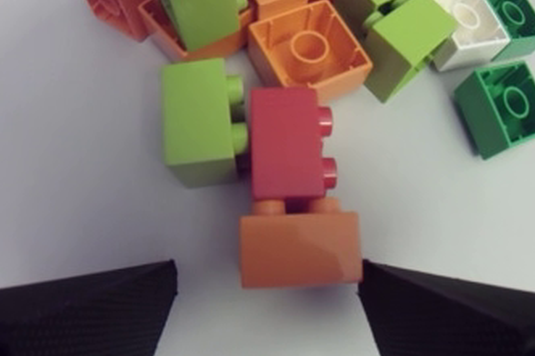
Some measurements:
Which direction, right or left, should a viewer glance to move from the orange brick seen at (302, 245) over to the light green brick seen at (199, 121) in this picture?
Left.

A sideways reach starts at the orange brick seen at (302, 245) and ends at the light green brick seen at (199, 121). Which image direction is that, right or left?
Left.

